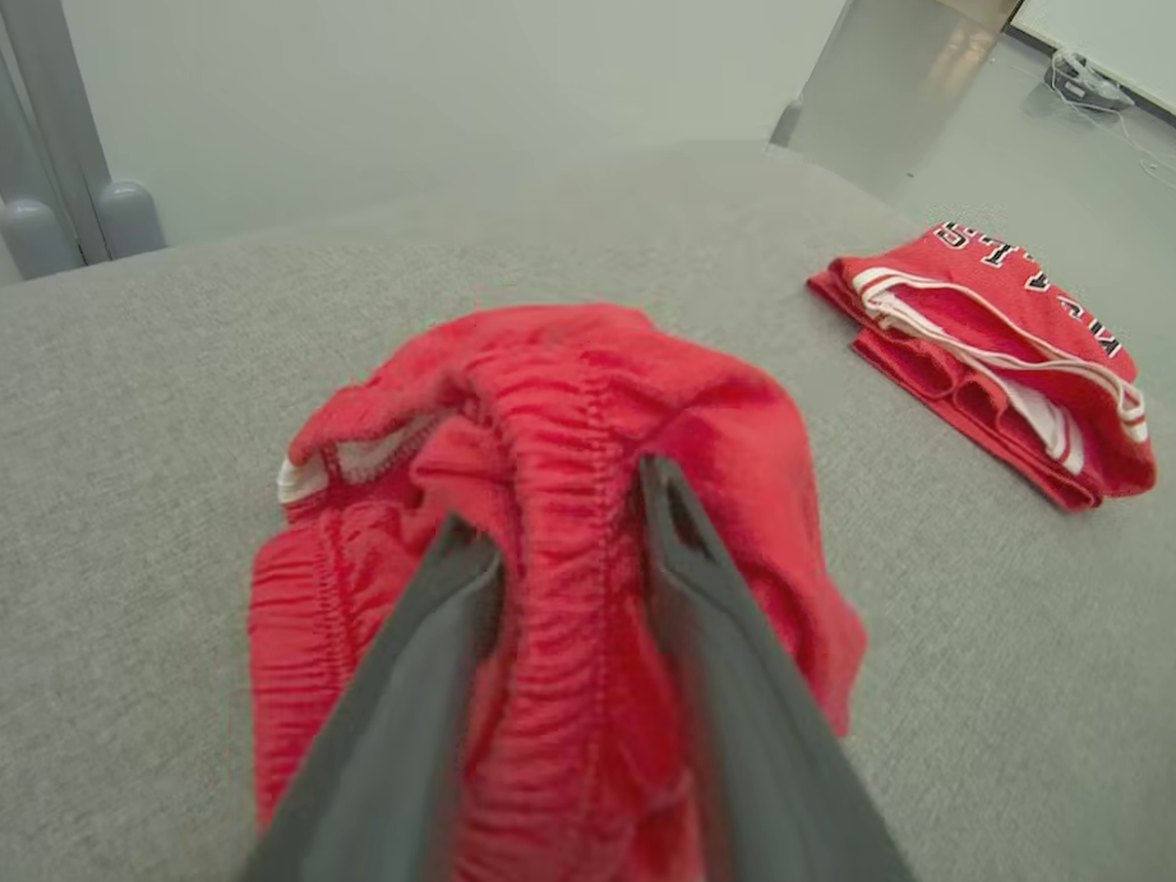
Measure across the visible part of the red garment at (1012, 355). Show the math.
Actual size: about 16.7 cm
Edge pixels: (881, 256), (1154, 464)
Size in pixels = sqrt((1154 - 881)^2 + (464 - 256)^2) = 343 px
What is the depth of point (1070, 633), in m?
0.253
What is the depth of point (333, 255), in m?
0.300
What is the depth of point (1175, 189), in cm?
220.8
